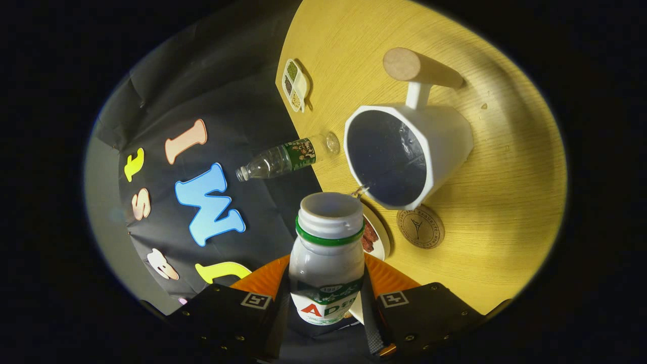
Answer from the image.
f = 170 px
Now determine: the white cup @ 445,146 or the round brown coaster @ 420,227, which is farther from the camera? The round brown coaster is further.
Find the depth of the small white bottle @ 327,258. The depth is 9.3cm.
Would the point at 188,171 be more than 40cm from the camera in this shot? yep
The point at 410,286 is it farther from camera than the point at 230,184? nope
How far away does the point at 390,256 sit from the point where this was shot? The point at 390,256 sits about 39.9cm away.
